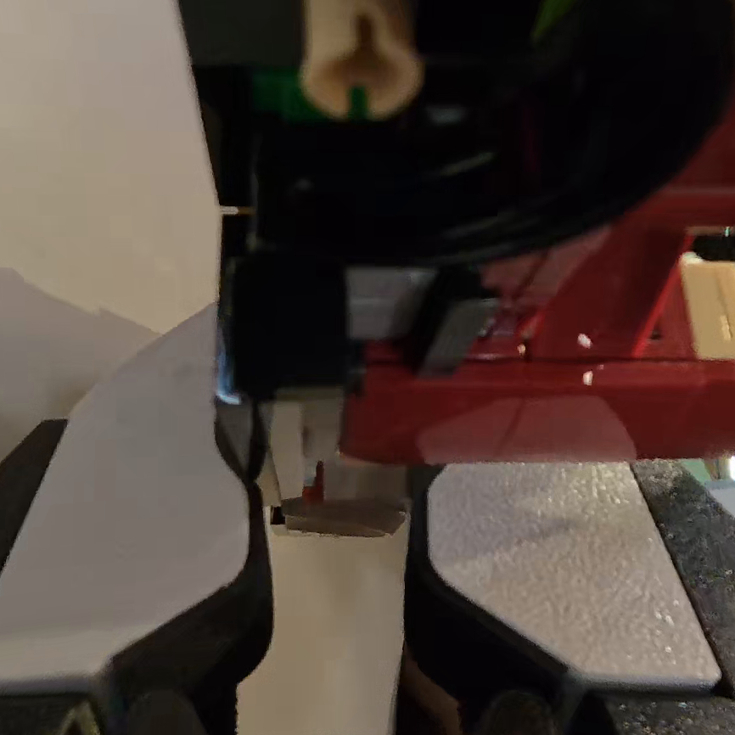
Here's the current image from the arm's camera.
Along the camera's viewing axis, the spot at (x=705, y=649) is 7 centimeters out.
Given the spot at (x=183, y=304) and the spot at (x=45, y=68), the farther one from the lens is the spot at (x=183, y=304).
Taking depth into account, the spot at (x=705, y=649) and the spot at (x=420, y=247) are 5 centimeters apart.
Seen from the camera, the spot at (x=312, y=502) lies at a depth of 11 centimeters.
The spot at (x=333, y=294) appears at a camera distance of 7 centimeters.
